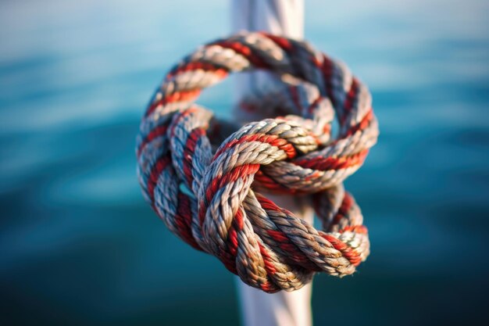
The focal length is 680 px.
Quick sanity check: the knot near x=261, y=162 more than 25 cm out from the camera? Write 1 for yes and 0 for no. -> 1
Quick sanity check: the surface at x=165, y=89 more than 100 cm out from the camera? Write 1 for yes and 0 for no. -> 0
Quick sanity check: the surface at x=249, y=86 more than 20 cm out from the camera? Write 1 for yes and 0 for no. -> 1
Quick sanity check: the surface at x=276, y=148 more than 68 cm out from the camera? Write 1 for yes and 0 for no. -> 0
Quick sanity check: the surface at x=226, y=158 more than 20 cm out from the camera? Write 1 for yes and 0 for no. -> 1
